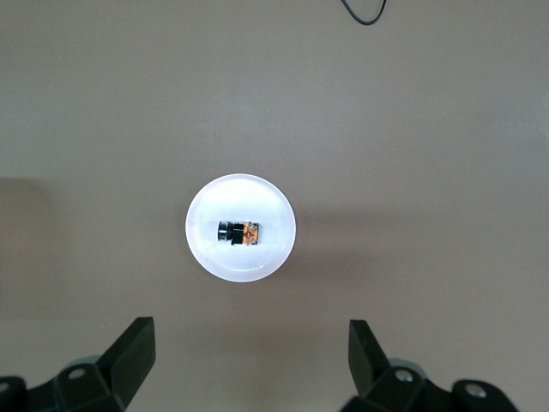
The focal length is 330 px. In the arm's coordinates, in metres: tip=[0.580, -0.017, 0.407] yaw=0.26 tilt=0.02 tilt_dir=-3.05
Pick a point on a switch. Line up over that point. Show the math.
Switch: pixel (239, 232)
Where the gripper would land: (273, 215)
Offset right in the image ≈ -0.056 m
Offset up in the image ≈ -0.023 m
Image right, in the arm's axes = (cos(yaw), sin(yaw)) = (cos(0.26), sin(0.26)) = (0.966, 0.257)
Image up, in the arm's axes = (-sin(yaw), cos(yaw)) = (-0.257, 0.966)
Move = offset right × image right + offset up × image up = -0.056 × (0.966, 0.257) + (-0.023) × (-0.257, 0.966) = (-0.048, -0.037) m
Goal = tip + move = (0.580, -0.017) + (-0.048, -0.037) = (0.532, -0.054) m
Length of the move = √((-0.048)² + (-0.037)²) = 0.061 m
Lined up to begin with (within 0.02 m)? 0.061 ≥ 0.02, so no
